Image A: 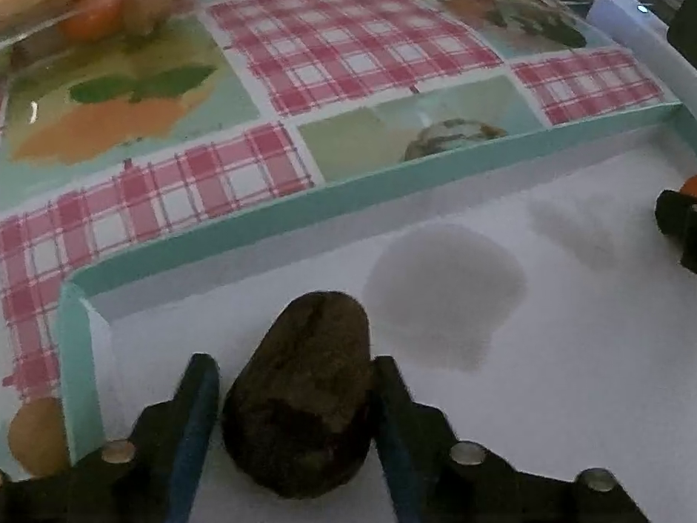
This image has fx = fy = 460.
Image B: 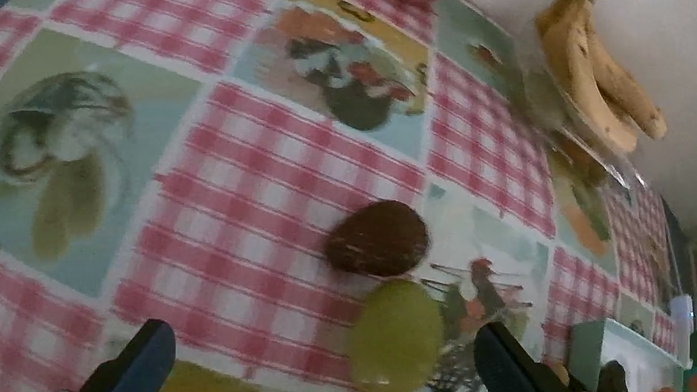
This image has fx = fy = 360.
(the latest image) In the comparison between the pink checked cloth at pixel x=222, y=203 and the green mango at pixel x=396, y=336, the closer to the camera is the green mango.
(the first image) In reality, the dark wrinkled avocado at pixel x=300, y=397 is 3 centimetres wide.
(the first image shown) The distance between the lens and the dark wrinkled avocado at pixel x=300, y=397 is 10 centimetres.
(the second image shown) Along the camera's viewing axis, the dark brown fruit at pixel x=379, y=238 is 15 centimetres out.
